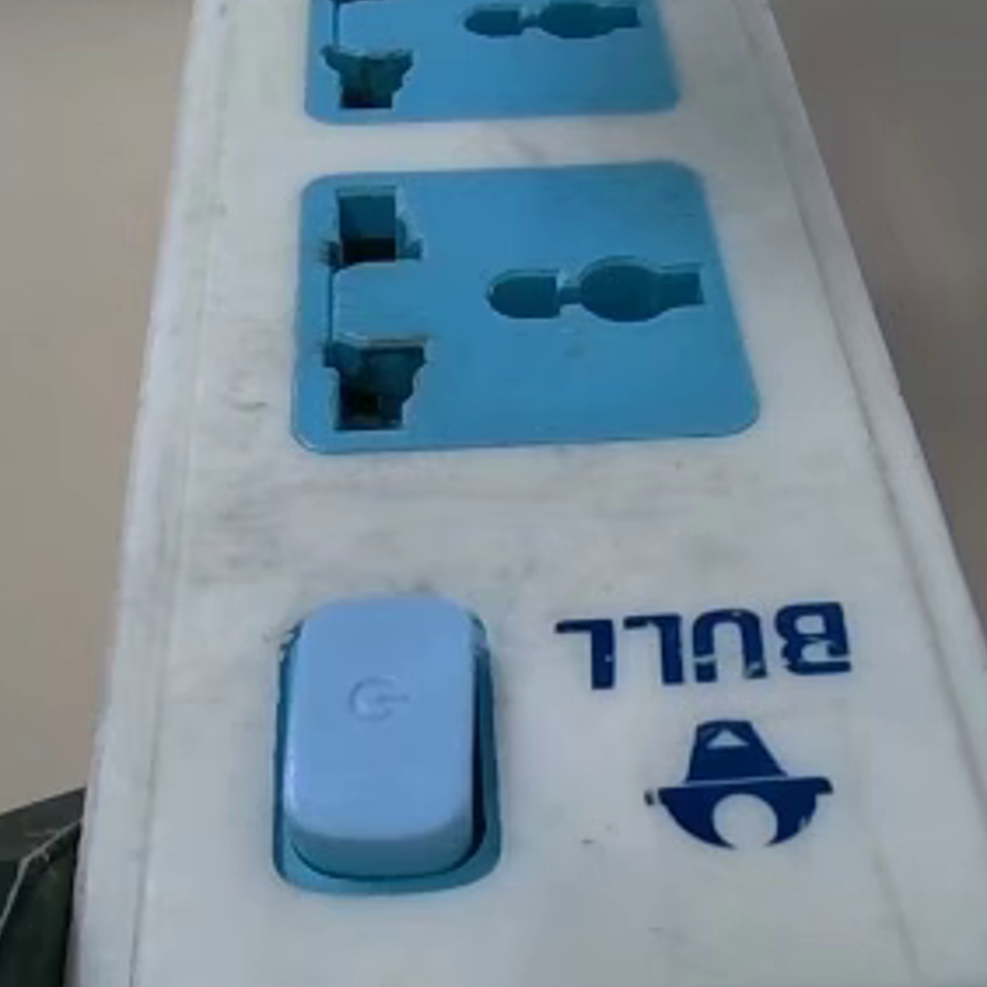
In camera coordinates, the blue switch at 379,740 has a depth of 75 millimeters.
